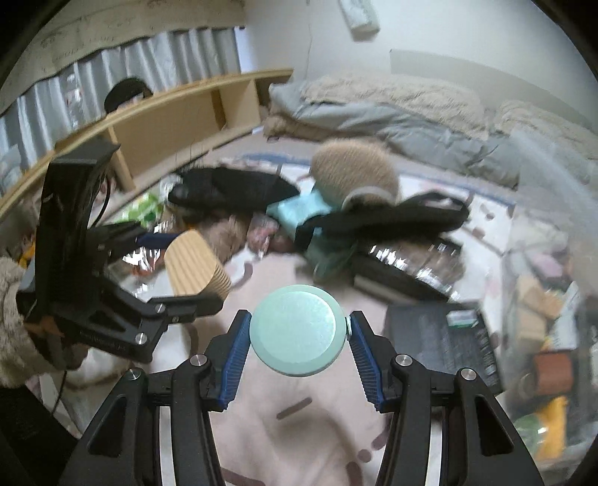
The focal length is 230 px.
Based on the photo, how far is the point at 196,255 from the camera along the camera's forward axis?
0.579 ft

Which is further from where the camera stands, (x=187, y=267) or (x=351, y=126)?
(x=351, y=126)

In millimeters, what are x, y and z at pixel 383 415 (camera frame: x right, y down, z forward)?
(71, 135, 154)

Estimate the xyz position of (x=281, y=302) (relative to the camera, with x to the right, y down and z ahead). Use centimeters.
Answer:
(-1.0, 2.3, 11.8)

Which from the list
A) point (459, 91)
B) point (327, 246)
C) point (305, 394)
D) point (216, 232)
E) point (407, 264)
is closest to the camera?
point (305, 394)

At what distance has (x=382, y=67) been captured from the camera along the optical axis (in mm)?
776

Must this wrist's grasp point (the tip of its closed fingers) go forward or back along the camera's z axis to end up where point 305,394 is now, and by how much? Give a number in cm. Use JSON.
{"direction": "forward", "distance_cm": 5.1}

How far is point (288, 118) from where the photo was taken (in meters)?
0.758

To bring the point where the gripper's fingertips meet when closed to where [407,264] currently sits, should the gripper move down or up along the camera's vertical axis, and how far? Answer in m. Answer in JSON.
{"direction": "up", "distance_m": 0.029}

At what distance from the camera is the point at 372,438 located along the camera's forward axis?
141mm

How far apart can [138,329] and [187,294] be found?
0.166ft

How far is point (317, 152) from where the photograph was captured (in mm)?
326

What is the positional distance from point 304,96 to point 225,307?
0.798 metres

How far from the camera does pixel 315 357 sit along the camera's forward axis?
0.327 ft

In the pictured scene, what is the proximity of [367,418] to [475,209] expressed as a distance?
39.4 cm

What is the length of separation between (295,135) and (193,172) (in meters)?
0.548

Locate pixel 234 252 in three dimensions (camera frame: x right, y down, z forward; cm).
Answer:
(-10.4, -0.7, 34.8)

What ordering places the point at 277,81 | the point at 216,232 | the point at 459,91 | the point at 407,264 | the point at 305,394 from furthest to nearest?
the point at 277,81, the point at 459,91, the point at 216,232, the point at 407,264, the point at 305,394

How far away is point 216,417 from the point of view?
16.5cm

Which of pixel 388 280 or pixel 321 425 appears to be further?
pixel 388 280

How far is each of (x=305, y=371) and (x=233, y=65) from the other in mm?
1535

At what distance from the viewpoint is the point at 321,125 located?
703mm

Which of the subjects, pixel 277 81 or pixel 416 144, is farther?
pixel 277 81

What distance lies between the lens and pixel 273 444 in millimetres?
145

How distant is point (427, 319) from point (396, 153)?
2.025ft

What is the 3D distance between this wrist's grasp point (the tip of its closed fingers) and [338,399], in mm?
104

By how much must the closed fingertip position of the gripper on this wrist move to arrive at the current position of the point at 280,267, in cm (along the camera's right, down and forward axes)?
(-3.0, -2.2, 18.9)
